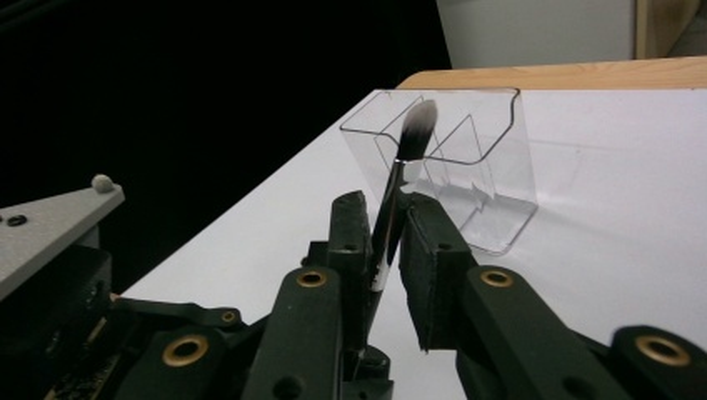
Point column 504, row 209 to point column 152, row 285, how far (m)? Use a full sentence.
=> The straight-line distance between point column 504, row 209 and point column 152, row 285 is 0.399 meters.
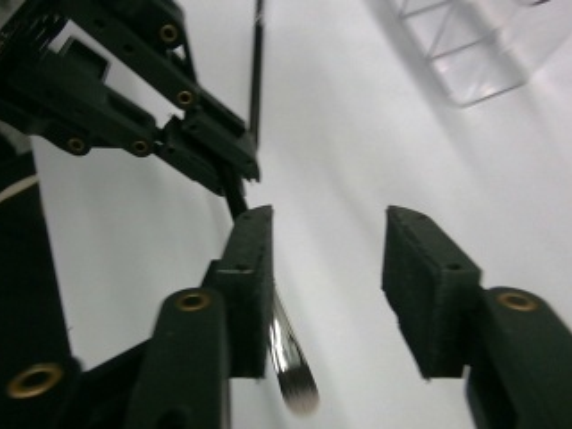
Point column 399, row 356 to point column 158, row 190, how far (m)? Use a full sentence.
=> The straight-line distance between point column 399, row 356 and point column 158, row 190 is 0.175 meters.
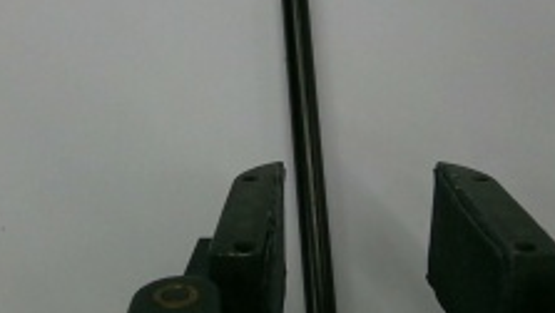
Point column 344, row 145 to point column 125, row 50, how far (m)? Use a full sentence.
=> The straight-line distance between point column 344, row 145 and point column 125, row 50 is 0.066 meters.
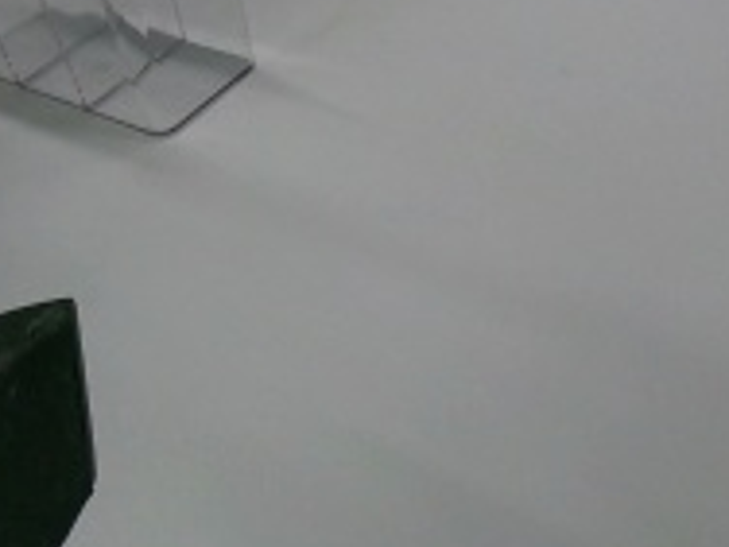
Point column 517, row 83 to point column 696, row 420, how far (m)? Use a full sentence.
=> The straight-line distance between point column 517, row 83 and point column 696, row 420 is 0.159 meters.
